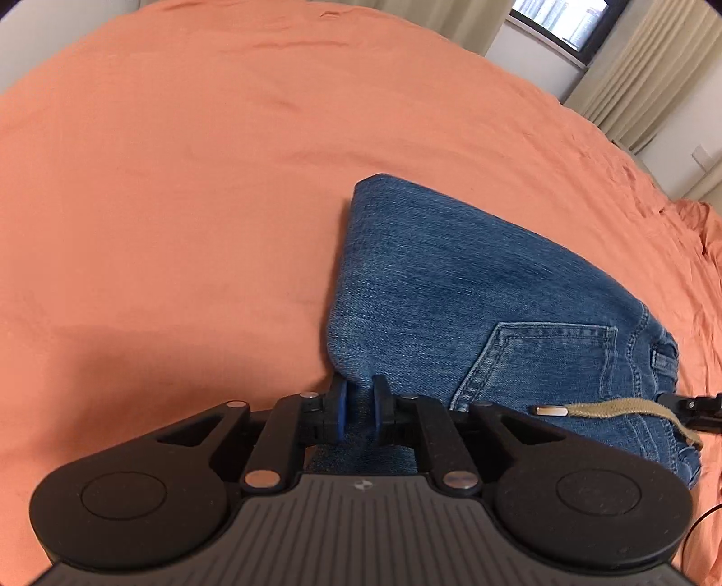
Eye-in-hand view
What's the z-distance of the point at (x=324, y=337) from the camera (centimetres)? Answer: about 13.8 cm
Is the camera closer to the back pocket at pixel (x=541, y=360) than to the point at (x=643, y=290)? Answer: yes
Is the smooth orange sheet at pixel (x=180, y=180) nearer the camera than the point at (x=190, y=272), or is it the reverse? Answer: the point at (x=190, y=272)
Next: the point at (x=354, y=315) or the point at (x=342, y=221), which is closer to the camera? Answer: the point at (x=354, y=315)
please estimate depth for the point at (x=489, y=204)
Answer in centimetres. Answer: about 23.3 cm
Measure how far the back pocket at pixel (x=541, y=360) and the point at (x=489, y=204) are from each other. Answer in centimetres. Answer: about 12.7 cm
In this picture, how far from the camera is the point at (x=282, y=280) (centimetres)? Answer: about 14.1 cm
